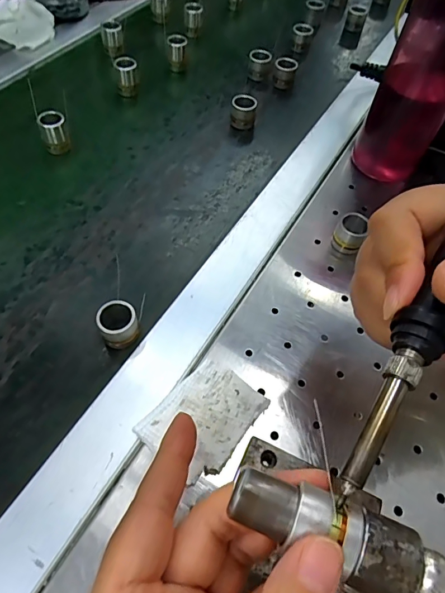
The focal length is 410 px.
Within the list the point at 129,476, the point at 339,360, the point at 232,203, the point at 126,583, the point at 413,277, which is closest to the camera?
the point at 126,583

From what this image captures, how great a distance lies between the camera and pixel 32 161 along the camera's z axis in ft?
1.228

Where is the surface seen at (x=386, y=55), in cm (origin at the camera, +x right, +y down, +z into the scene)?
(19.9, -29.4, 50.1)

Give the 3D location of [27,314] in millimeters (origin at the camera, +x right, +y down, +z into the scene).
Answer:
(-136, 13, 285)

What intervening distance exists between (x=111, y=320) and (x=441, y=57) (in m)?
0.331

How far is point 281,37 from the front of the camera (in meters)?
0.513

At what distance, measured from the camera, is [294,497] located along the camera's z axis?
0.146m

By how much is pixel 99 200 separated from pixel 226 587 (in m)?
0.288

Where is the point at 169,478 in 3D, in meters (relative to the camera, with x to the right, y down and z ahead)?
(-0.022, 0.075, 0.169)

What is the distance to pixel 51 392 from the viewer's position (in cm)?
25.6

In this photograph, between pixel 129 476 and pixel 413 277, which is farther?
pixel 129 476

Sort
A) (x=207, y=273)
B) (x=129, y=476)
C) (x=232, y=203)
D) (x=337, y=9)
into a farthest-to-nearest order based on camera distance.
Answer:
(x=337, y=9) > (x=232, y=203) > (x=207, y=273) > (x=129, y=476)

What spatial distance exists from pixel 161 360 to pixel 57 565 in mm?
120

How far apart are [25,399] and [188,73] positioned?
1.307 feet

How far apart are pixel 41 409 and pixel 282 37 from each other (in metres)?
0.507

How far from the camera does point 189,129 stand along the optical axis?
1.343 feet

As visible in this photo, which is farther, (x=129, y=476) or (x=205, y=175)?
(x=205, y=175)

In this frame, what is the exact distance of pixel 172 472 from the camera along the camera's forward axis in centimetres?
17.1

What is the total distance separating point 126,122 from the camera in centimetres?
41.4

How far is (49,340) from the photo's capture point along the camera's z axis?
275 millimetres

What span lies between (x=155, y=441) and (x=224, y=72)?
41.4 cm

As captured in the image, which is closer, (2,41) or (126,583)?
(126,583)

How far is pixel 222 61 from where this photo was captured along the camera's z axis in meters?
0.482
